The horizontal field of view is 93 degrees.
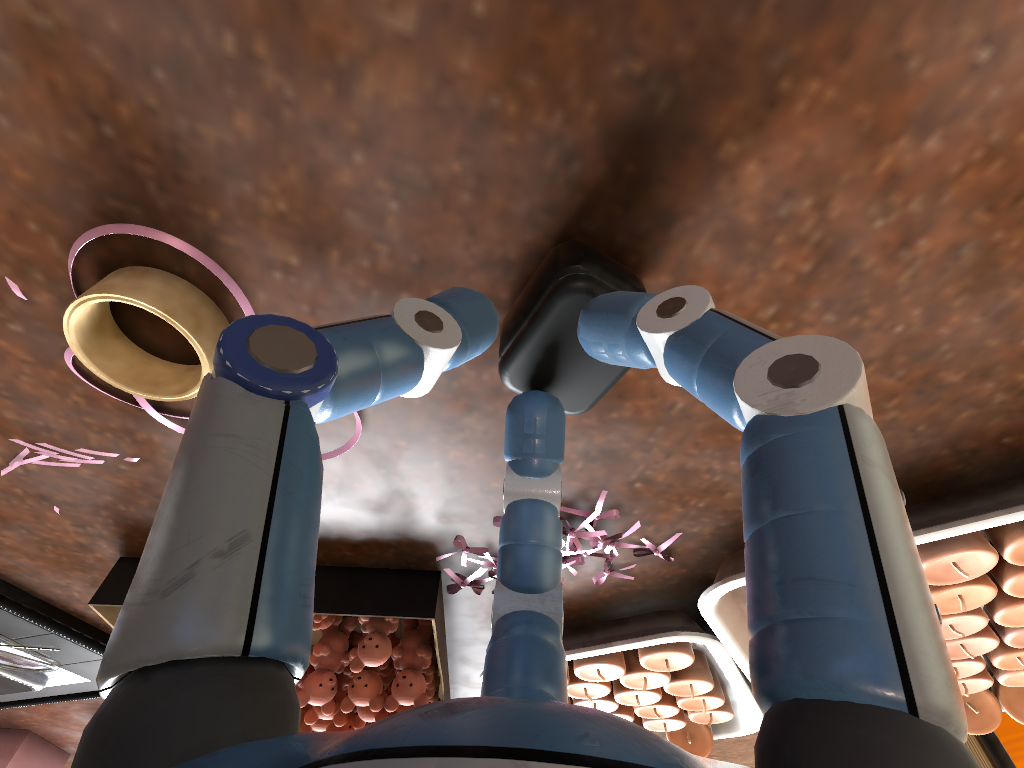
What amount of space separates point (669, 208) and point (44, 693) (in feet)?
1.975

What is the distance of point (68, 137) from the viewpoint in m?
0.136

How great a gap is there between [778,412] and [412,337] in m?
0.067

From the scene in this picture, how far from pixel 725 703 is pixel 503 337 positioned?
1.225ft

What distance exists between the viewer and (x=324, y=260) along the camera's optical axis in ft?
0.523

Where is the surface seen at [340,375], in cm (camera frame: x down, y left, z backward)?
(-0.1, 3.0, -8.4)

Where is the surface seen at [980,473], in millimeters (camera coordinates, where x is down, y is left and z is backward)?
(41, -215, -222)

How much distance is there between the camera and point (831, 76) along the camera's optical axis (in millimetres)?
124

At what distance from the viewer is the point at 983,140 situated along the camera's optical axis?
0.133m

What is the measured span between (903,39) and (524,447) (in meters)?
0.139

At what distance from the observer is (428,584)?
0.916 feet

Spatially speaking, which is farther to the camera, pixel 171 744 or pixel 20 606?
pixel 20 606

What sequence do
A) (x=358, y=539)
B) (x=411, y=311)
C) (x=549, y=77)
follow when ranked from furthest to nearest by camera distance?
1. (x=358, y=539)
2. (x=549, y=77)
3. (x=411, y=311)

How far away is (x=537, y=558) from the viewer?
127 mm

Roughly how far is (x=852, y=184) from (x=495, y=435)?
0.494ft

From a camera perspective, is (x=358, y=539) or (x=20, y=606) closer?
(x=358, y=539)

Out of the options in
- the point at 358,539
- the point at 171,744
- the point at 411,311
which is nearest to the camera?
the point at 171,744

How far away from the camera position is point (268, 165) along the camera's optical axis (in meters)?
0.140

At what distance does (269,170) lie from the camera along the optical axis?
0.141m

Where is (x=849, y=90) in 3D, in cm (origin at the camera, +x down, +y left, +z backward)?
(-7.6, -8.8, -12.6)

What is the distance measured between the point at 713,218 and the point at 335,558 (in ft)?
0.846

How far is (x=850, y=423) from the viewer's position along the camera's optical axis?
0.213 ft

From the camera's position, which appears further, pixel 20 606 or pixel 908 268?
pixel 20 606
